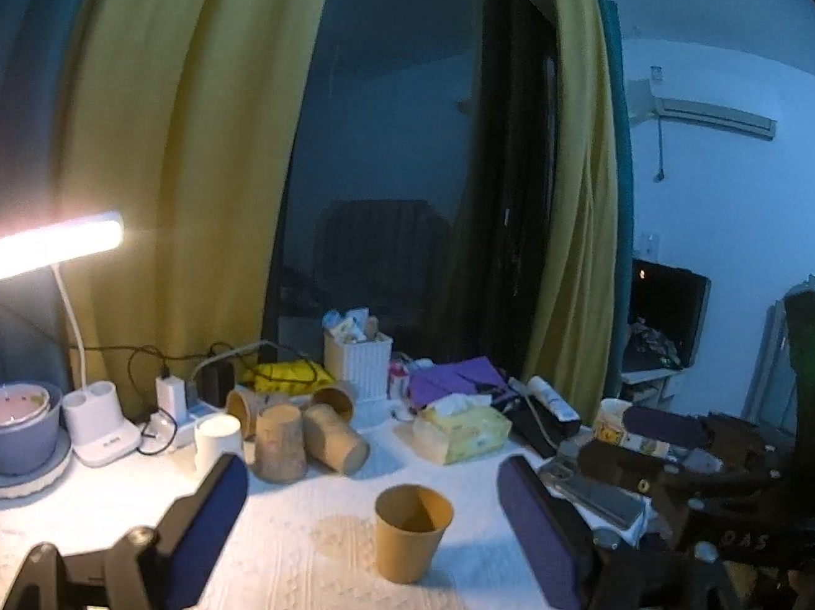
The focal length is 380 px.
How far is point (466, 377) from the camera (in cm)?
75.6
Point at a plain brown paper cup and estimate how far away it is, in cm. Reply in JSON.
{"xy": [415, 516], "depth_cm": 35.0}
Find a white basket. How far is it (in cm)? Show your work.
Location: (364, 362)
Endpoints: (324, 366), (388, 367)
Span in the image = sqrt((388 - 324)^2 + (367 - 366)^2) = 64 px
Real span ≈ 11.8 cm
Depth = focal length * real span / span in the image = 380 * 11.8 / 64 = 70.1 cm
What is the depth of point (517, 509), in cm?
9.8
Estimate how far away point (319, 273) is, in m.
0.819
